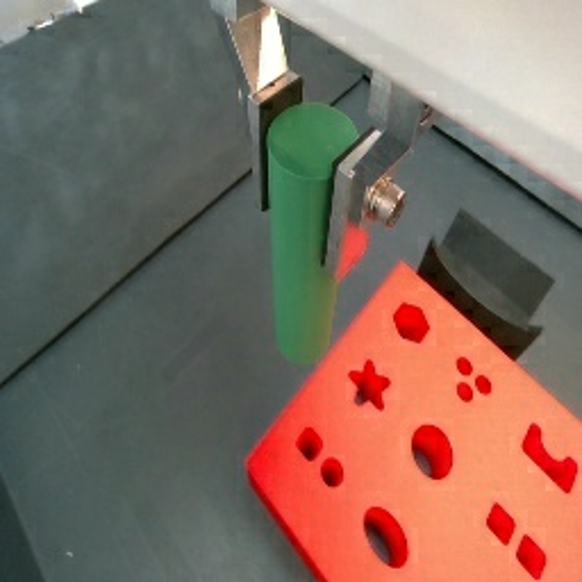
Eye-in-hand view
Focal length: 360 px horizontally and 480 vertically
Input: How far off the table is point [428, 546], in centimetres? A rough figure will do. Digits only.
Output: 5
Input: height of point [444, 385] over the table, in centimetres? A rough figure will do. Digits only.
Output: 5
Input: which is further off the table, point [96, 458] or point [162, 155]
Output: point [162, 155]
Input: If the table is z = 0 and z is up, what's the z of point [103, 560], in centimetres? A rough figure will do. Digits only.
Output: 0
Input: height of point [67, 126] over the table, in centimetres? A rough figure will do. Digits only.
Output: 11
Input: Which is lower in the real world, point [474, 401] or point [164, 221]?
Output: point [164, 221]
